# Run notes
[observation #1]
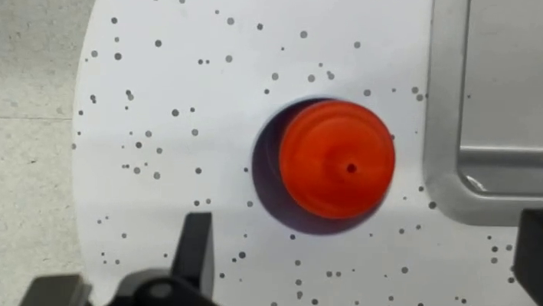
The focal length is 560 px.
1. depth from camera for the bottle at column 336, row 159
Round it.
6 in
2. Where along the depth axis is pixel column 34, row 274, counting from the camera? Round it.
34 in
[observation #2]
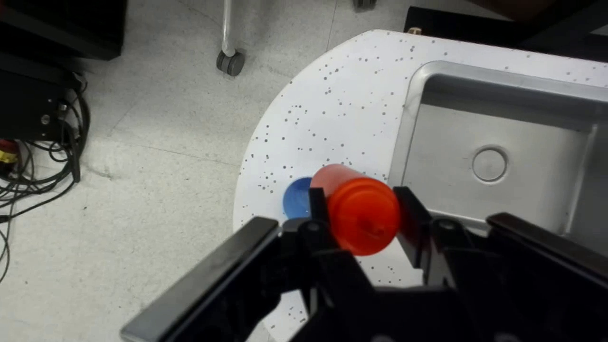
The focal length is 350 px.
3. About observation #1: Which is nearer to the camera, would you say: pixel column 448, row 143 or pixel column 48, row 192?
pixel column 448, row 143
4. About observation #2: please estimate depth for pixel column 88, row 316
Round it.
40 in
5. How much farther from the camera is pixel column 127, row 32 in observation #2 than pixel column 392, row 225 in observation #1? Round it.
27 in
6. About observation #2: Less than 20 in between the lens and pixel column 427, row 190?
yes
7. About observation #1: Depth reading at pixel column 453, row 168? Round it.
10 in
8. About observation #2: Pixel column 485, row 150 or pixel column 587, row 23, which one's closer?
pixel column 485, row 150
